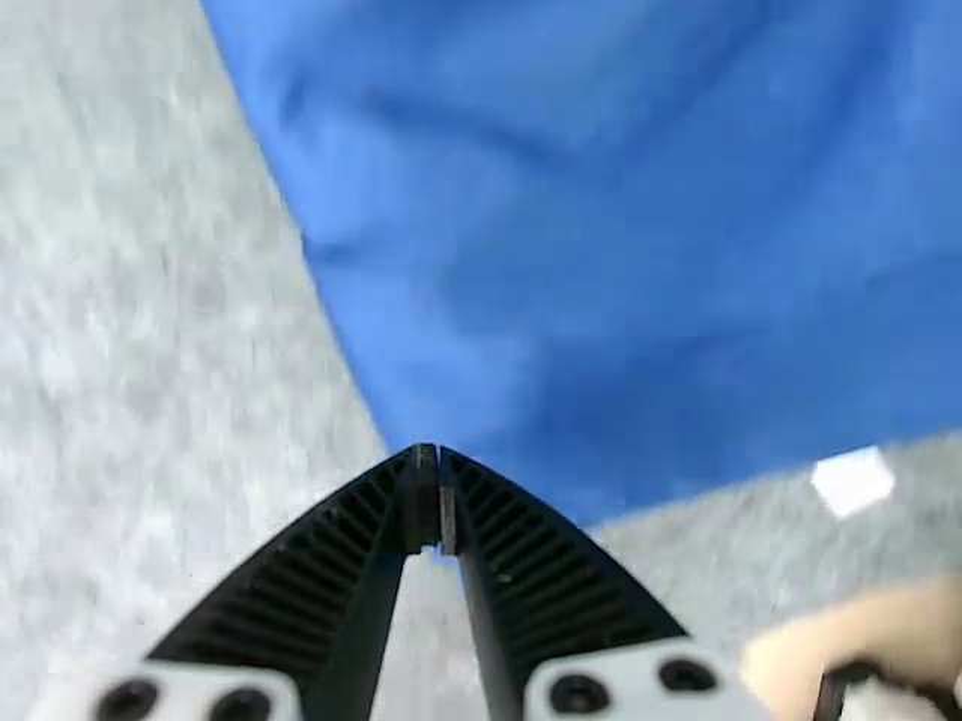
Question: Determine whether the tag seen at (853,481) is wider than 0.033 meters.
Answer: No

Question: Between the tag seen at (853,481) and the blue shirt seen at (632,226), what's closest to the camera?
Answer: The blue shirt

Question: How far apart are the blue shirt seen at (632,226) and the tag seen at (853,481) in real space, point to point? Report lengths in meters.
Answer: 0.099 meters

